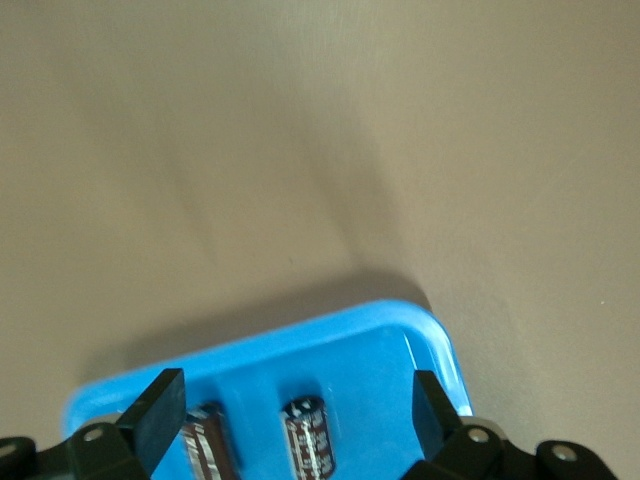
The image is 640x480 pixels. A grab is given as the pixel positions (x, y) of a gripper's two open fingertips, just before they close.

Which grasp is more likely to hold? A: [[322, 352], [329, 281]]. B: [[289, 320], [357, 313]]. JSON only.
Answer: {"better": "A", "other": "too_narrow"}

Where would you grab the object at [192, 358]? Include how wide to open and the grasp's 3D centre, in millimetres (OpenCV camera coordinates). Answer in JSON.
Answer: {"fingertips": [[322, 351], [328, 282]], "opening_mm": 46, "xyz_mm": [2, 47, 250]}

